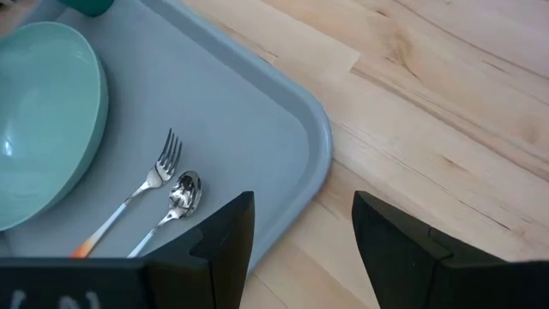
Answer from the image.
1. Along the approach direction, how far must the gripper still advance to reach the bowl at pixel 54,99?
Roughly 28.5 centimeters ahead of the tips.
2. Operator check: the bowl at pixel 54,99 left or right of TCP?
From what I can see, left.
